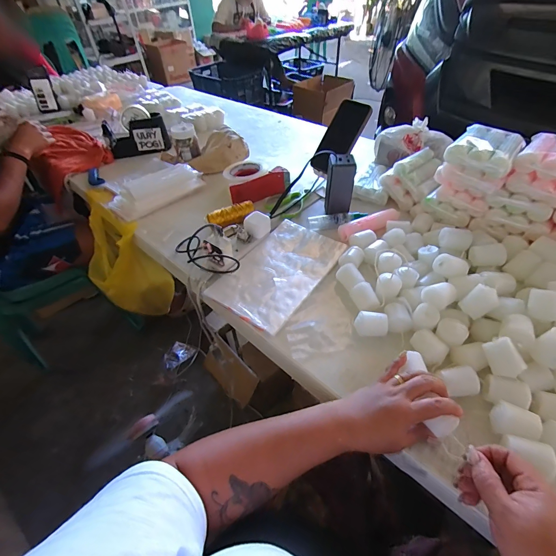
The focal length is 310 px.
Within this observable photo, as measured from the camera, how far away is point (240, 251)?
60.5cm

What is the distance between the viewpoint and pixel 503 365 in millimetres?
396

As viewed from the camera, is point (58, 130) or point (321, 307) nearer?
point (321, 307)

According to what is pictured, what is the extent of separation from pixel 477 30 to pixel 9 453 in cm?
216.4

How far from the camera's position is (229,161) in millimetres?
893

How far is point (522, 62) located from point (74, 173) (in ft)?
4.552

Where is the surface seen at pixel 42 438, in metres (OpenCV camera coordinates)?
(-0.884, 0.604, 1.149)

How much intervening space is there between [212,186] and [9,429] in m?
1.189

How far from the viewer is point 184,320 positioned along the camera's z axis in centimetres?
141.6

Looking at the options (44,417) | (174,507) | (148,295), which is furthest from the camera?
(44,417)

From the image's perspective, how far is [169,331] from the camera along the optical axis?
1.400 meters

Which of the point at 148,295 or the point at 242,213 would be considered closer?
the point at 242,213

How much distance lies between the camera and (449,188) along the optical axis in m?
0.615

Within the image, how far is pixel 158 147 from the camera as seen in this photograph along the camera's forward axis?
3.393 ft

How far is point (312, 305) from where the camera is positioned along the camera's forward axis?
52.0cm

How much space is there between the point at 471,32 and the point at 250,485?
1.400 meters

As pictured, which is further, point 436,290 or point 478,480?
point 436,290

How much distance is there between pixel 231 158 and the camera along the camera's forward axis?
89.1 centimetres

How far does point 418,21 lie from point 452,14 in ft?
0.874

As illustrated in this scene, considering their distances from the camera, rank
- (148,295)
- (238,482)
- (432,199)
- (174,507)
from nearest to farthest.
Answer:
(174,507)
(238,482)
(432,199)
(148,295)

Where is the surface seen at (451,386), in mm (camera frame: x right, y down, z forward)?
(221, 138, 389)

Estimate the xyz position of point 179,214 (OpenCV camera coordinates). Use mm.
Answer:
(-244, -156, 755)

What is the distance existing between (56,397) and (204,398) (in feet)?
1.993
